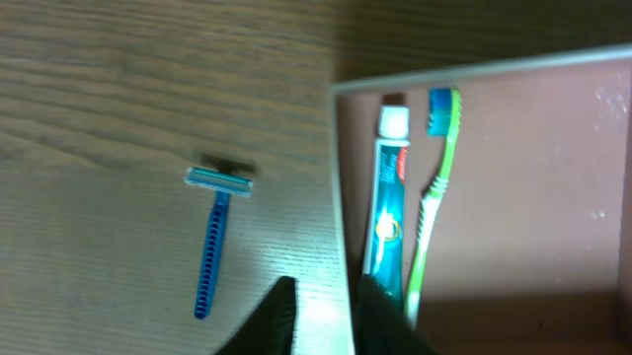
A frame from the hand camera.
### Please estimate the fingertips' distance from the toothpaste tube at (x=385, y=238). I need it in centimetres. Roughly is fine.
About 12 cm straight-line.

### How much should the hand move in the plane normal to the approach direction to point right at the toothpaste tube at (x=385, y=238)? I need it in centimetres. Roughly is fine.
Move 4 cm right and 5 cm down.

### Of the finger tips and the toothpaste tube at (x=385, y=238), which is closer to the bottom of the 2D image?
The finger tips are closer to the bottom edge than the toothpaste tube at (x=385, y=238).

